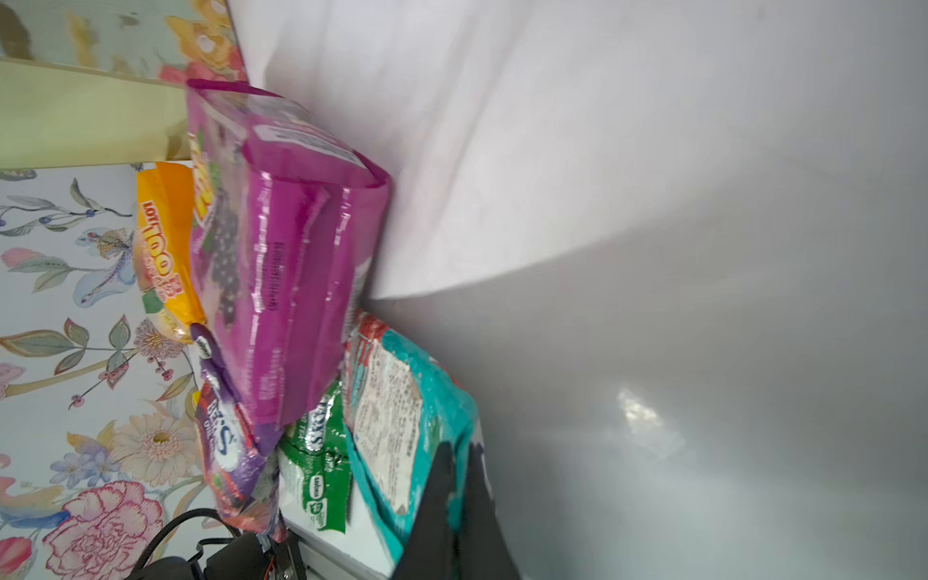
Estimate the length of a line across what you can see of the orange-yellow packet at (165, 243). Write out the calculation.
Actual span ≈ 14.9 cm
Opposite edges: (159, 163), (174, 337)
Span in the image = √((174 - 159)² + (337 - 163)²) = 175 px
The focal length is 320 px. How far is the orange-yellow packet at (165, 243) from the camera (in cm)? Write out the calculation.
Distance from the camera = focal length · actual span / span in the image = 320 · 14.9 / 175 = 27.2 cm
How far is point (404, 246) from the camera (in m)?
0.170
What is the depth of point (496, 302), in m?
0.136
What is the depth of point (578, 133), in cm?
10.3
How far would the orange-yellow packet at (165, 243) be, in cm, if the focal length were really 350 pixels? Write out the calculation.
Distance from the camera = focal length · actual span / span in the image = 350 · 14.9 / 175 = 29.8 cm
